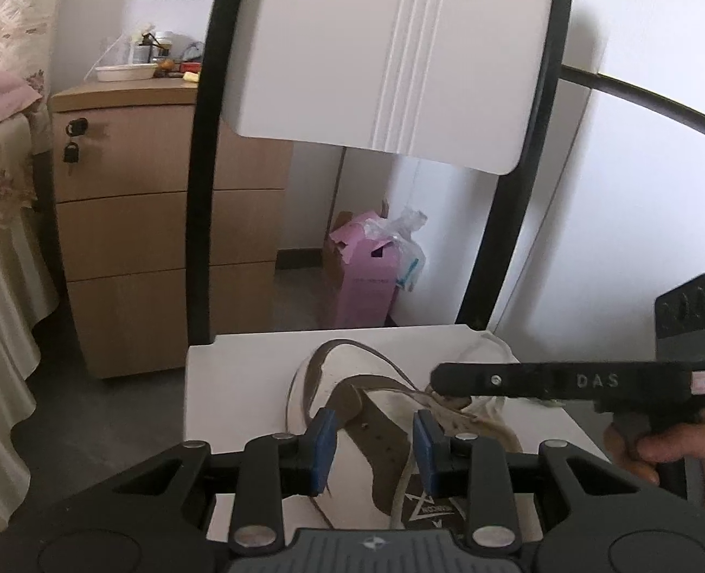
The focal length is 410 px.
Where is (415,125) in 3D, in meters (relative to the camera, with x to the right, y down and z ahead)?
(0.055, -0.147, 0.346)

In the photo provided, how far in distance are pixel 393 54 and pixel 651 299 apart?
451 millimetres

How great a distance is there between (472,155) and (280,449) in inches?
14.02

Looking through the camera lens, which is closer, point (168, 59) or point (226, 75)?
point (226, 75)

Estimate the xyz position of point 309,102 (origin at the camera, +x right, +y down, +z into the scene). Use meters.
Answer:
(-0.036, -0.151, 0.308)

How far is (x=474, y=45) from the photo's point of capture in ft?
1.069

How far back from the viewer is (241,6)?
0.253 m

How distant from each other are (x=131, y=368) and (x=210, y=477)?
30.98 inches

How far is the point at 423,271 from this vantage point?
904mm

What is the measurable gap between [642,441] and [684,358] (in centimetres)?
5.8

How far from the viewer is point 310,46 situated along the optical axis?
28.6 cm

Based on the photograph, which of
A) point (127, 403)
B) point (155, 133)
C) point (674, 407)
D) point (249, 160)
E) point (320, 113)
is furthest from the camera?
point (127, 403)

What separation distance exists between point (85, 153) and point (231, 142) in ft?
0.781

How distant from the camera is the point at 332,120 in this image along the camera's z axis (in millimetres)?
321

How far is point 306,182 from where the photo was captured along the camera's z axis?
1.193m

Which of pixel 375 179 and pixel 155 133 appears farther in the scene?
pixel 375 179

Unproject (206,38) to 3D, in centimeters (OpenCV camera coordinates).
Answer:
(-11.1, -18.9, 25.2)

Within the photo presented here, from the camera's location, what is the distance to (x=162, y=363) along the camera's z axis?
76.8 centimetres

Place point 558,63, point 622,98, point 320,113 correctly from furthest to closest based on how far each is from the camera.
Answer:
point 622,98, point 558,63, point 320,113

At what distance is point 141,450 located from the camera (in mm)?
639

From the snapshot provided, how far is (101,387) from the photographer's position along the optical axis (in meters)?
0.729

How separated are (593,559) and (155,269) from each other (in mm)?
729
